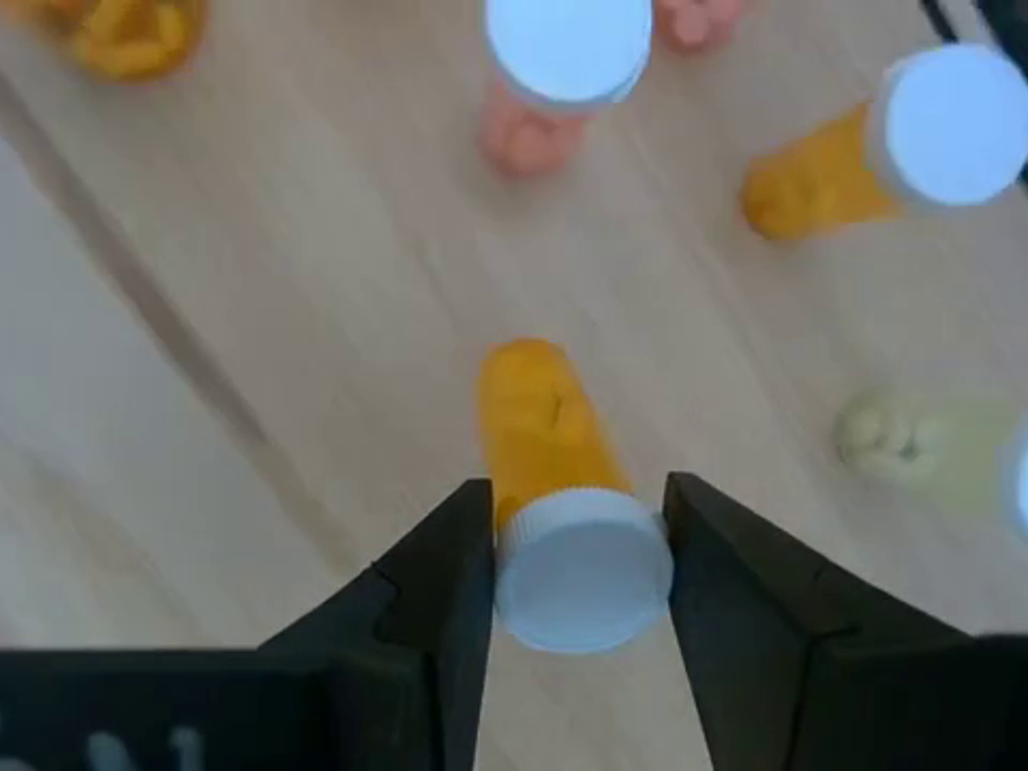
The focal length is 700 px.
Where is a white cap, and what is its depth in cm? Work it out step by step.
Position in the image: (585, 560)
Edge pixels: (497, 570), (671, 570)
Size in the image = 671 - 497 = 174 px
Real size ≈ 2.4 cm
Depth = focal length * real size / size in the image = 700 * 2.4 / 174 = 9.7 cm
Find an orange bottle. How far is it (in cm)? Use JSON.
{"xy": [127, 39], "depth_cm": 15.2}
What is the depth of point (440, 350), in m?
0.172
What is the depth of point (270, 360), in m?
0.169
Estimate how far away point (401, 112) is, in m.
0.167
